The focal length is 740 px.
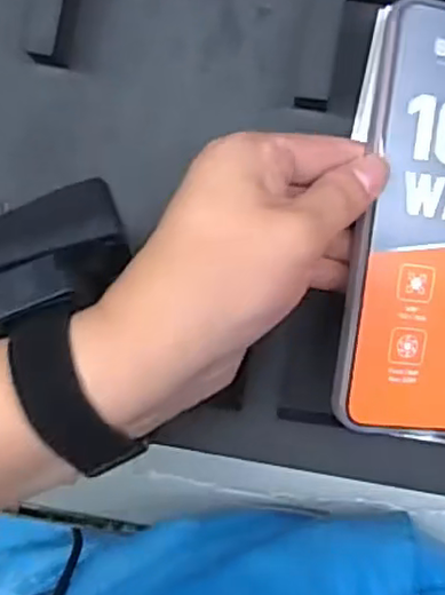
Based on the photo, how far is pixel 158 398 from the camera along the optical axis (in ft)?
0.777

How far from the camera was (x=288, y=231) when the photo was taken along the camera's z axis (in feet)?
0.799

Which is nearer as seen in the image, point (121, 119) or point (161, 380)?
point (161, 380)

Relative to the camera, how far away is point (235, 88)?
1.055 feet

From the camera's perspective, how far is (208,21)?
321 millimetres

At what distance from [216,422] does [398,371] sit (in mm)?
76

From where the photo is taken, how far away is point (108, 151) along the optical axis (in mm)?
329

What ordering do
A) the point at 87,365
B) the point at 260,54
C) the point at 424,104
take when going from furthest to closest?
the point at 260,54, the point at 424,104, the point at 87,365

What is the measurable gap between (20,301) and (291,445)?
4.93 inches

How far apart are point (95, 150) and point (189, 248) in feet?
0.362

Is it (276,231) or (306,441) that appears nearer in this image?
(276,231)

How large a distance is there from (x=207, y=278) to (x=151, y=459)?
0.195 meters

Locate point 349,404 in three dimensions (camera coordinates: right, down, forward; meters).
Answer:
(0.050, 0.042, 0.294)

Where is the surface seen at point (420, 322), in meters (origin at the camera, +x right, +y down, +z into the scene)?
(0.080, 0.010, 0.295)

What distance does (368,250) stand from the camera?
28.7 cm

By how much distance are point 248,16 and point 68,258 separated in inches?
5.88

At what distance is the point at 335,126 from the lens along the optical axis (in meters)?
0.320

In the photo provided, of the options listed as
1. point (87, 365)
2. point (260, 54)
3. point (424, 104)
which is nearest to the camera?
point (87, 365)

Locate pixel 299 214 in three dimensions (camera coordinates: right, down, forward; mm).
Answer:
(26, -28, 246)

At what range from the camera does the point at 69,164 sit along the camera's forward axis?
1.088 ft

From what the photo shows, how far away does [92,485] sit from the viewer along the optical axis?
16.15 inches

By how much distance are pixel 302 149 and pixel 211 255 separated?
67 millimetres

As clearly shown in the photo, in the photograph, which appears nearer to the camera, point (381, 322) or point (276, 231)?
point (276, 231)
